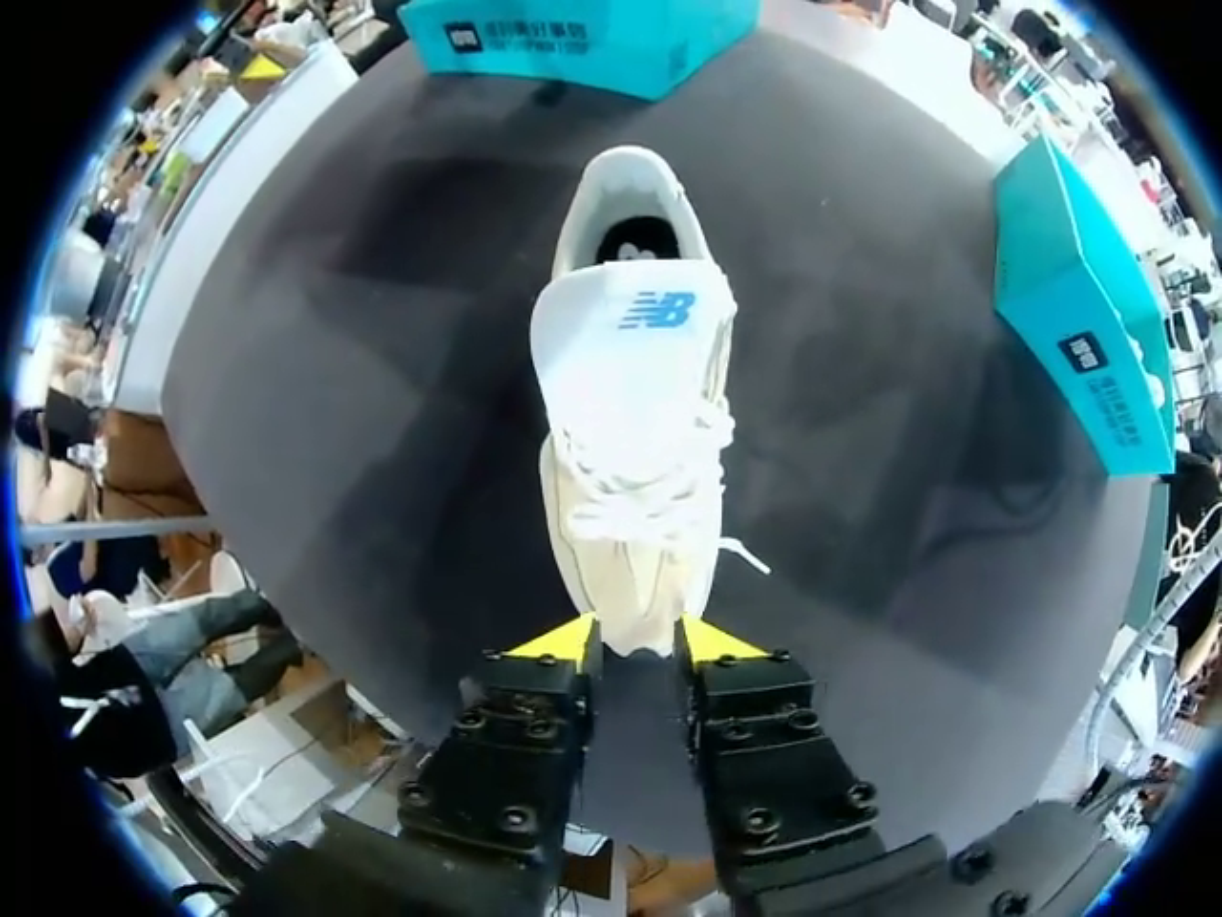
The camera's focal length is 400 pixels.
Say the depth of the white tongue. [cm]
=> about 13.2 cm
how wide would u say the white tongue is
[cm]
=> about 6.4 cm
